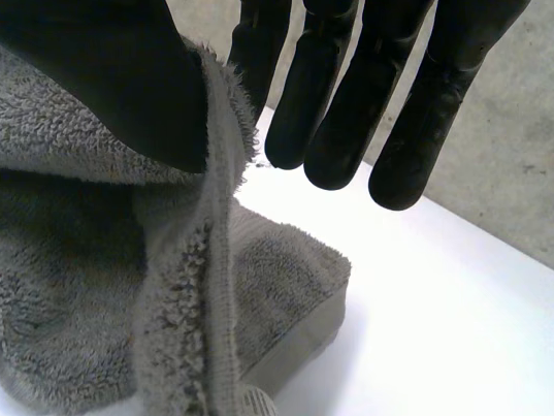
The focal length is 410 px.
Input: How far does pixel (372,215) lie from the point of view of this shot?
Output: About 49 cm
Input: the depth at pixel (529,26)?
Output: About 52 cm
Input: I need to know: is pixel (522,31) over 25 cm from the camera? (Y/N)
Output: Y
